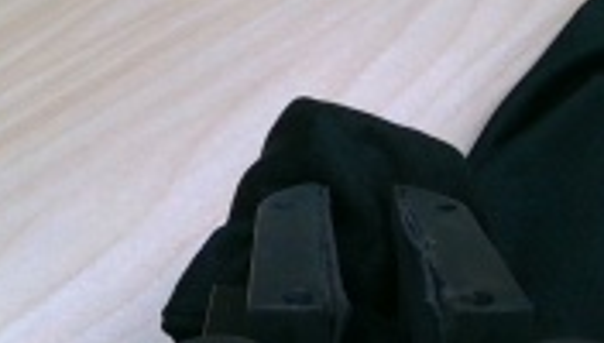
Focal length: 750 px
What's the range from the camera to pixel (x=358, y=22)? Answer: About 9.2 in from the camera.
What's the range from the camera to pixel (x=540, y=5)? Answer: About 9.2 in from the camera.
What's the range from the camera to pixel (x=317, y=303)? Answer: About 3.1 in from the camera.
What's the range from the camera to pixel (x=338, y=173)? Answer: About 4.3 in from the camera.
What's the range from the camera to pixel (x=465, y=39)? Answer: About 9.0 in from the camera.
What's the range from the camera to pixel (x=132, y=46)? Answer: About 9.1 in from the camera.
